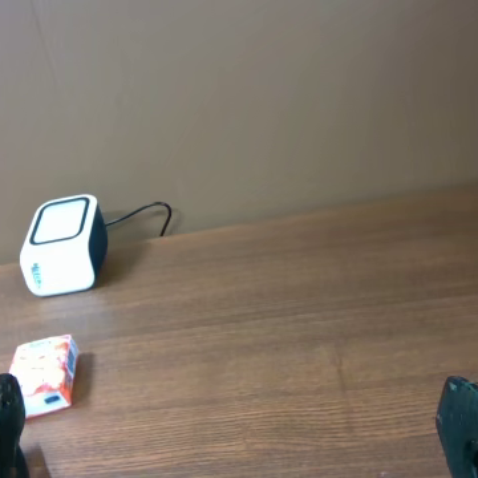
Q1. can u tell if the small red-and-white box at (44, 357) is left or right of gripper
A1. It's left for the small red-and-white box at (44, 357).

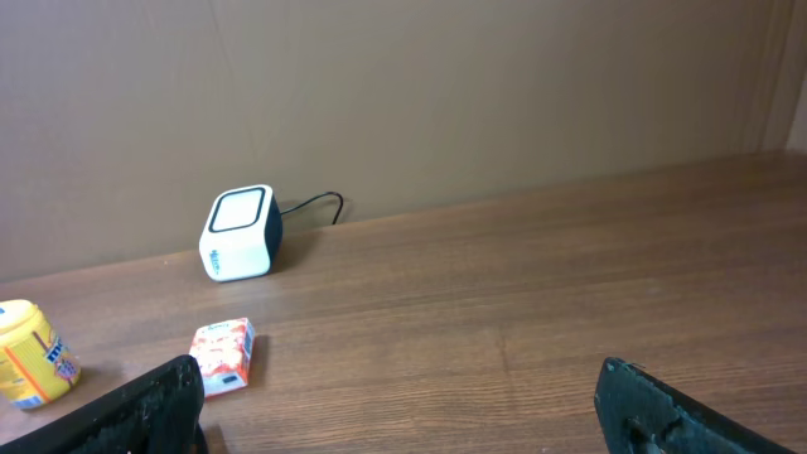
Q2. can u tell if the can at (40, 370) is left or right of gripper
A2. It's left for the can at (40, 370).

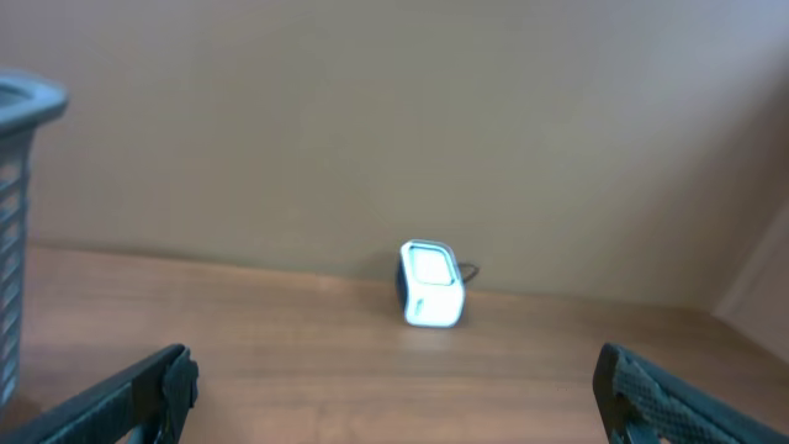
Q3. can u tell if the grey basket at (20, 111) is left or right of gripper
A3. It's left for the grey basket at (20, 111).

